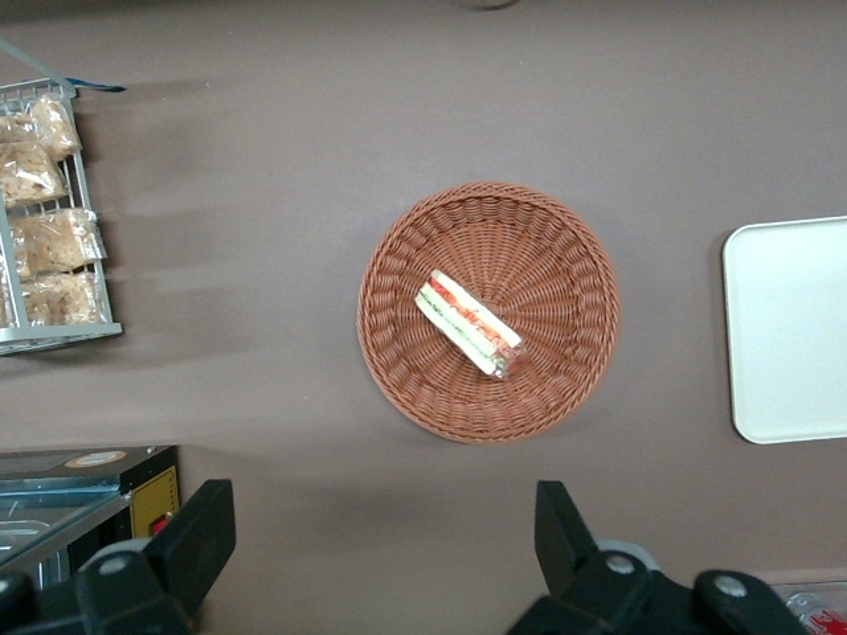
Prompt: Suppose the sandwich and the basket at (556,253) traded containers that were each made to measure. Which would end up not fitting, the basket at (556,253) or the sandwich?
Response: the basket

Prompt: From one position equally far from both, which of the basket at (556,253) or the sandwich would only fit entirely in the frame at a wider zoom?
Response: the basket

